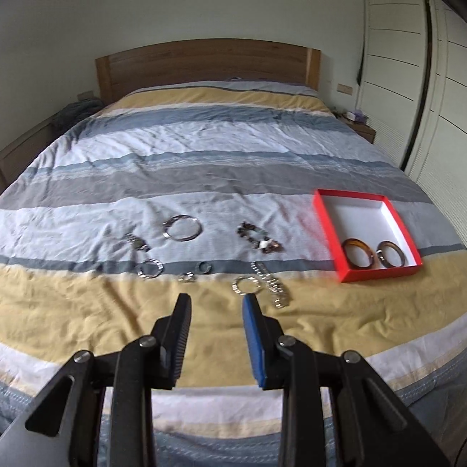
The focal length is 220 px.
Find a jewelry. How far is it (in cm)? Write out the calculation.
Pixel: (173, 219)
Opposite edges: (163, 228), (202, 228)
Span in the image = 202 − 163 = 39 px
True span ≈ 7.4 cm
Distance = focal length × true span / span in the image = 220 × 7.4 / 39 = 41.7 cm
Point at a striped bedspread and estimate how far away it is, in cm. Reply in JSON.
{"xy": [43, 282], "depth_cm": 31.4}
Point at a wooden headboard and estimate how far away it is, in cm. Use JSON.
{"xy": [177, 62], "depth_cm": 128.8}
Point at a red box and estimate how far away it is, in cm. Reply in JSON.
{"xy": [368, 218], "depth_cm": 42.3}
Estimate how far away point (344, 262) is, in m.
0.31
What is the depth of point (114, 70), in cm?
126.8
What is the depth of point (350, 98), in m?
1.50
